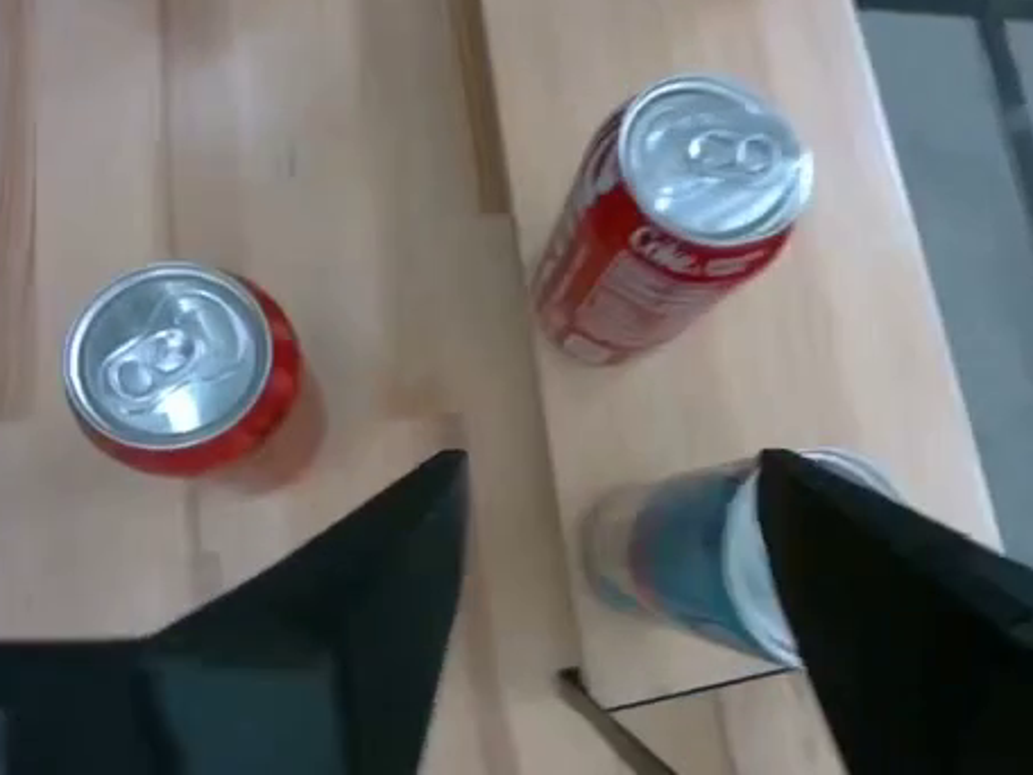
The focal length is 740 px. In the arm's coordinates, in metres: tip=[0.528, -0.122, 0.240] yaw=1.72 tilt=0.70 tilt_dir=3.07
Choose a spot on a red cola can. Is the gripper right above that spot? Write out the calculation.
Red cola can: pixel (692, 182)
Spot straight below the gripper: (490, 565)
Gap right in the picture ≈ 0.036 m
Gap up in the picture ≈ 0.093 m
Picture right, in the arm's axes = (cos(yaw), sin(yaw)) = (cos(1.72), sin(1.72)) = (-0.149, 0.989)
Picture up, in the arm's axes = (-sin(yaw), cos(yaw)) = (-0.989, -0.149)
Move = gap right × picture right + gap up × picture up = 0.036 × (-0.149, 0.989) + 0.093 × (-0.989, -0.149) = (-0.097, 0.022) m
Target = tip + move = (0.528, -0.122) + (-0.097, 0.022) = (0.431, -0.100) m
Distance to move = √((-0.097)² + 0.022²) = 0.099 m
Lined up (within 0.02 m)? 0.099 ≥ 0.02, so no
